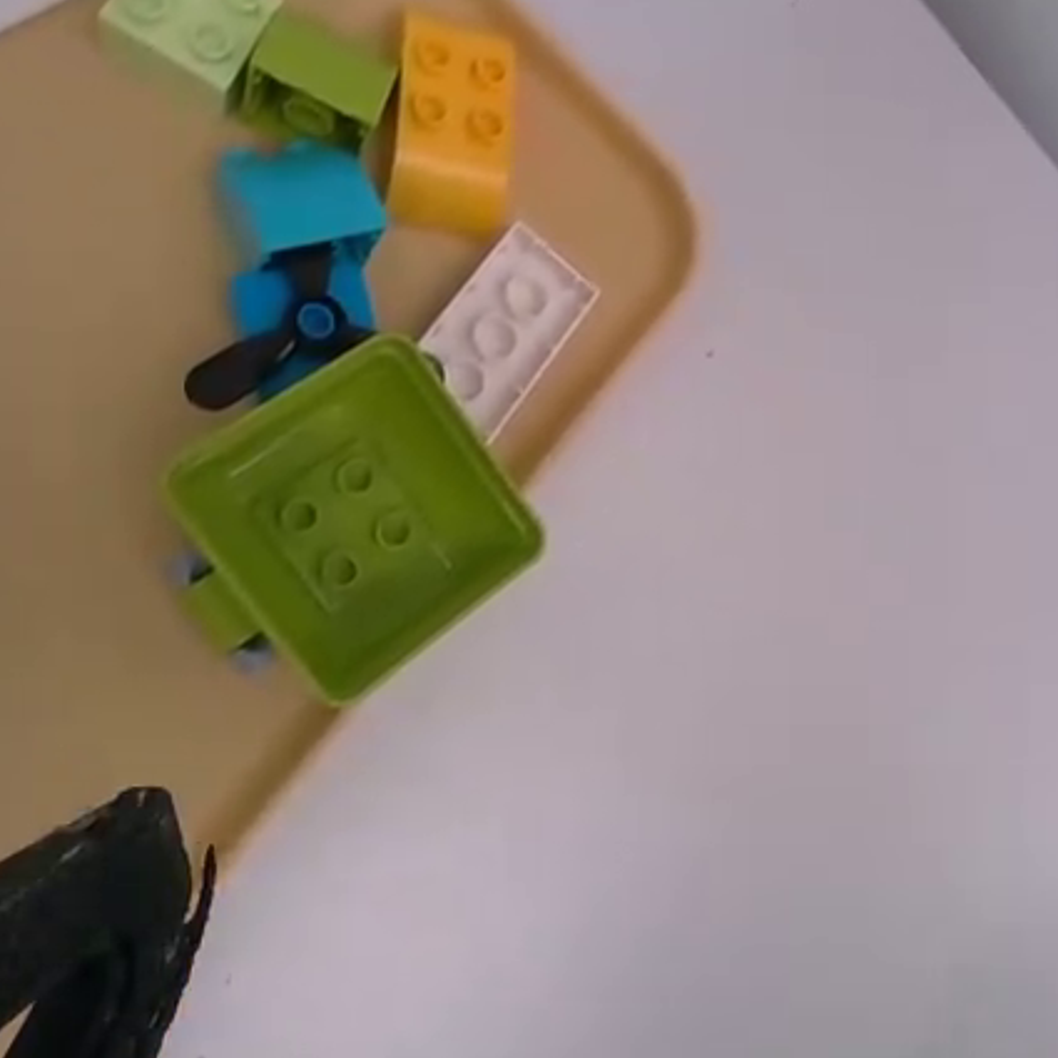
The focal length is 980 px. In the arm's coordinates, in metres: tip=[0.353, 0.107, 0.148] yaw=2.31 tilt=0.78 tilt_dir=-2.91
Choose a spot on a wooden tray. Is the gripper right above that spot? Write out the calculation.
Wooden tray: pixel (643, 153)
Spot straight below the gripper: (355, 756)
Error right in the picture ≈ 0.076 m
Error up in the picture ≈ 0.183 m
Picture right, in the arm's axes = (cos(yaw), sin(yaw)) = (cos(2.31), sin(2.31)) = (-0.674, 0.739)
Picture up, in the arm's axes = (-sin(yaw), cos(yaw)) = (-0.739, -0.674)
Move = error right × picture right + error up × picture up = 0.076 × (-0.674, 0.739) + 0.183 × (-0.739, -0.674) = (-0.186, -0.067) m
New position = tip + move = (0.353, 0.107) + (-0.186, -0.067) = (0.167, 0.040) m
Distance to move = √((-0.186)² + (-0.067)²) = 0.198 m
Lined up (within 0.02 m)? 0.198 ≥ 0.02, so no
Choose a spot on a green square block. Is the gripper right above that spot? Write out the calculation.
Green square block: pixel (349, 526)
Spot straight below the gripper: (355, 756)
Error right in the picture ≈ -0.008 m
Error up in the picture ≈ 0.056 m
Picture right, in the arm's axes = (cos(yaw), sin(yaw)) = (cos(2.31), sin(2.31)) = (-0.674, 0.739)
Picture up, in the arm's axes = (-sin(yaw), cos(yaw)) = (-0.739, -0.674)
Move = error right × picture right + error up × picture up = -0.008 × (-0.674, 0.739) + 0.056 × (-0.739, -0.674) = (-0.036, -0.044) m
New position = tip + move = (0.353, 0.107) + (-0.036, -0.044) = (0.317, 0.063) m
Distance to move = √((-0.036)² + (-0.044)²) = 0.057 m
Lined up (within 0.02 m)? 0.057 ≥ 0.02, so no
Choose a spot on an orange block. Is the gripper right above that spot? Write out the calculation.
Orange block: pixel (451, 128)
Spot straight below the gripper: (355, 756)
Error right in the picture ≈ 0.012 m
Error up in the picture ≈ 0.169 m
Picture right, in the arm's axes = (cos(yaw), sin(yaw)) = (cos(2.31), sin(2.31)) = (-0.674, 0.739)
Picture up, in the arm's axes = (-sin(yaw), cos(yaw)) = (-0.739, -0.674)
Move = error right × picture right + error up × picture up = 0.012 × (-0.674, 0.739) + 0.169 × (-0.739, -0.674) = (-0.133, -0.105) m
New position = tip + move = (0.353, 0.107) + (-0.133, -0.105) = (0.220, 0.002) m
Distance to move = √((-0.133)² + (-0.105)²) = 0.169 m
Lined up (within 0.02 m)? 0.169 ≥ 0.02, so no
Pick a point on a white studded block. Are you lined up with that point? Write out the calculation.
White studded block: pixel (506, 334)
Spot straight below the gripper: (355, 756)
Error right in the picture ≈ 0.033 m
Error up in the picture ≈ 0.116 m
Picture right, in the arm's axes = (cos(yaw), sin(yaw)) = (cos(2.31), sin(2.31)) = (-0.674, 0.739)
Picture up, in the arm's axes = (-sin(yaw), cos(yaw)) = (-0.739, -0.674)
Move = error right × picture right + error up × picture up = 0.033 × (-0.674, 0.739) + 0.116 × (-0.739, -0.674) = (-0.108, -0.054) m
New position = tip + move = (0.353, 0.107) + (-0.108, -0.054) = (0.245, 0.053) m
Distance to move = √((-0.108)² + (-0.054)²) = 0.121 m
Lined up (within 0.02 m)? 0.121 ≥ 0.02, so no
